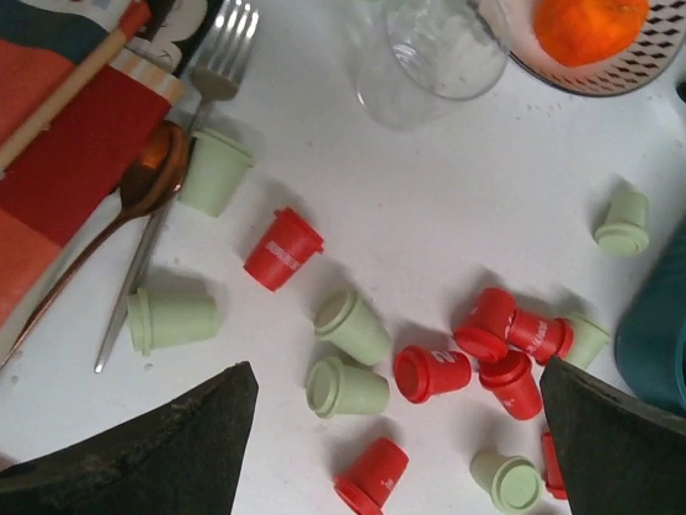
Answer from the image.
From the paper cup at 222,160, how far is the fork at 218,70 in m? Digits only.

0.063

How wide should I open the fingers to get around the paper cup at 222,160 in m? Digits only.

0.028

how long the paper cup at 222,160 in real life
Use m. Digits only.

0.042

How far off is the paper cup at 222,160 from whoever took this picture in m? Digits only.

0.261

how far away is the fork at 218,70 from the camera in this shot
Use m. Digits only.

0.282

